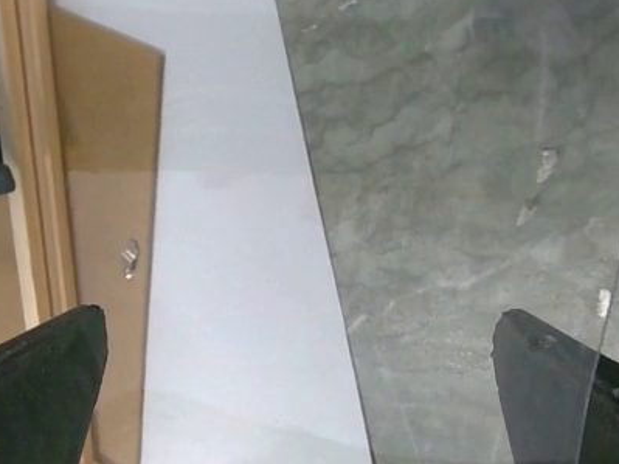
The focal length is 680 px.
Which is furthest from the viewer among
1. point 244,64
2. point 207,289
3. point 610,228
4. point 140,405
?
point 140,405

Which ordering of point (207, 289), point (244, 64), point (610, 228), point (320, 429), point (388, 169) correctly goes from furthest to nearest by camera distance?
point (207, 289)
point (320, 429)
point (244, 64)
point (388, 169)
point (610, 228)

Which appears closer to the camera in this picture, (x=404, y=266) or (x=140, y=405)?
(x=404, y=266)

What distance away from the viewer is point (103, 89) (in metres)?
0.304

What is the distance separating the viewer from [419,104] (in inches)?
7.94

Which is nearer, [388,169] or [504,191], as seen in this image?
[504,191]

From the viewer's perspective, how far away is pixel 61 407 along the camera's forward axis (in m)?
0.125

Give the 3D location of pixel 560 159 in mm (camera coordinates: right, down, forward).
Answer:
(67, -19, 177)

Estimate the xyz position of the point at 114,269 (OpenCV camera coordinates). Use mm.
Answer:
(-96, 18, 335)

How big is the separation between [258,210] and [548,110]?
4.66 inches

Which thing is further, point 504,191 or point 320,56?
point 320,56

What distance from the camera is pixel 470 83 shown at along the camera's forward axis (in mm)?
189

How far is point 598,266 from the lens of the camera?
0.583 feet

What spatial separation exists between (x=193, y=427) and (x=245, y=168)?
0.140 metres

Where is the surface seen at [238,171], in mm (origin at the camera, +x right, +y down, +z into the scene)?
(-27, -23, 260)

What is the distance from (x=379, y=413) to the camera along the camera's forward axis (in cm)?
24.3

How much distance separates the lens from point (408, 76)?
0.661ft

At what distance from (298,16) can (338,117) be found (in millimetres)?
36

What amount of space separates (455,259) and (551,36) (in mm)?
71

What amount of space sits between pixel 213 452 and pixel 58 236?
13.4 centimetres

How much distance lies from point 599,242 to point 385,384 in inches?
3.72

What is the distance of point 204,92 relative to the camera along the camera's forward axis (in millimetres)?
262

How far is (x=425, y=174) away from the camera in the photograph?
20.6 cm
